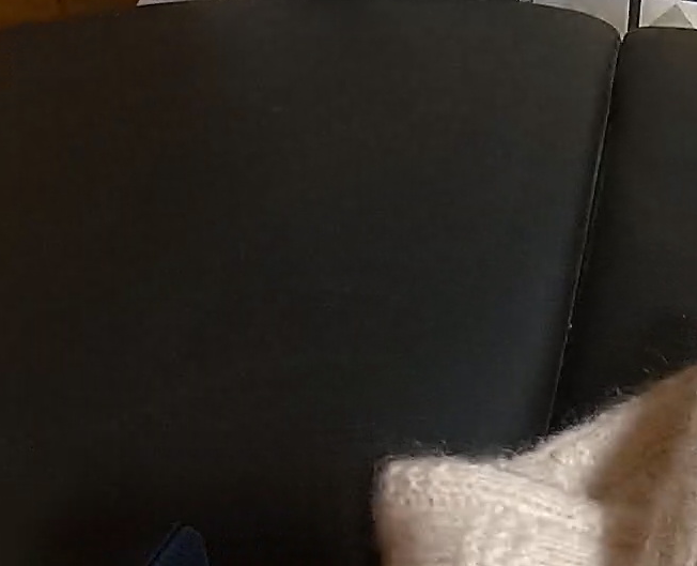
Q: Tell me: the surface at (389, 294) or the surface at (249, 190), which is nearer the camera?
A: the surface at (389, 294)
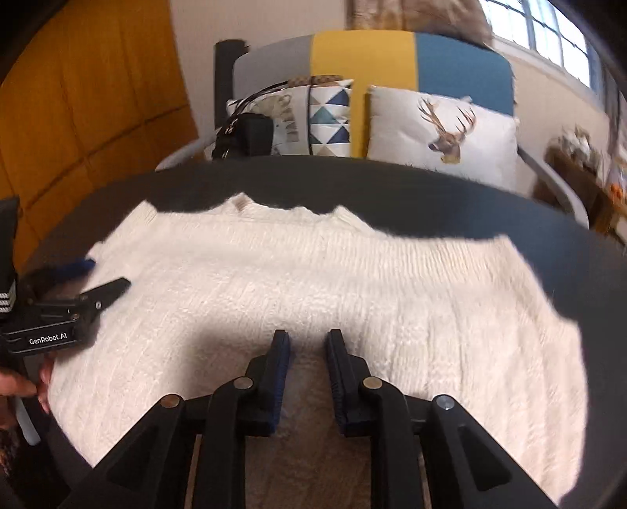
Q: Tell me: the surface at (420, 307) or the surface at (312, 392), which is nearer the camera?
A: the surface at (312, 392)
